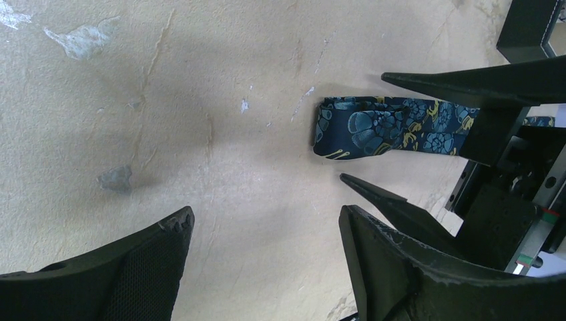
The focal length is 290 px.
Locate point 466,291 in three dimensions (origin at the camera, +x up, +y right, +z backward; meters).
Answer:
(-0.025, 0.034, -0.054)

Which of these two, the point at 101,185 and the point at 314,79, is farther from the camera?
the point at 314,79

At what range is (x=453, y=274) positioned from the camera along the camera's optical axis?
0.211 ft

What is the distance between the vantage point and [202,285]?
0.204 metres

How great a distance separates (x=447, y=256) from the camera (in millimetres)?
85

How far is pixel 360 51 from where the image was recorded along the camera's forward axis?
22.8 centimetres

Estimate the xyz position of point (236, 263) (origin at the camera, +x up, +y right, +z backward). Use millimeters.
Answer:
(-76, -38, -216)

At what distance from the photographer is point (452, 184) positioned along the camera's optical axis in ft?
1.280

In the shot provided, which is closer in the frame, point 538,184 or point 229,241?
point 538,184

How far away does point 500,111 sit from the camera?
18.7 cm

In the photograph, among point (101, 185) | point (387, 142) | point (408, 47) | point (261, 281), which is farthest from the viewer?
point (408, 47)

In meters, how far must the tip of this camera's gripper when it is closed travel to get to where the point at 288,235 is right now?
0.097

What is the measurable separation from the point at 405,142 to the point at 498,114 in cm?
9.8

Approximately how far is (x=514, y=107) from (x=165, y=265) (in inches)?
8.30

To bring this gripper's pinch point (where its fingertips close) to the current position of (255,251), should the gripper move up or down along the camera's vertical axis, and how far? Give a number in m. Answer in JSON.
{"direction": "down", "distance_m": 0.043}

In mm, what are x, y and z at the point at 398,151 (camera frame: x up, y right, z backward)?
(12, 115, -296)

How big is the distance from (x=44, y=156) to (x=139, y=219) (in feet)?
0.183

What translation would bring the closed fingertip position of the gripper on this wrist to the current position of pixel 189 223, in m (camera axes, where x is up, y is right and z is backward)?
(-0.004, -0.040, 0.007)

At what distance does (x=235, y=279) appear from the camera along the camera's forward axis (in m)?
0.220

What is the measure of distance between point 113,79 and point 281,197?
134 millimetres

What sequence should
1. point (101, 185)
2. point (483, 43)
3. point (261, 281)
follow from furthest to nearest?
point (483, 43) → point (261, 281) → point (101, 185)

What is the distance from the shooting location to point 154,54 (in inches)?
5.83

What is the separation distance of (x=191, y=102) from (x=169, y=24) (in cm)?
4.1

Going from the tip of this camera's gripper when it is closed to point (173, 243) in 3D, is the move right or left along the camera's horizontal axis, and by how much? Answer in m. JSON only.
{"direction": "left", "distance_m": 0.040}

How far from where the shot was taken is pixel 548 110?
0.537m

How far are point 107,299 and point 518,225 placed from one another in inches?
7.04
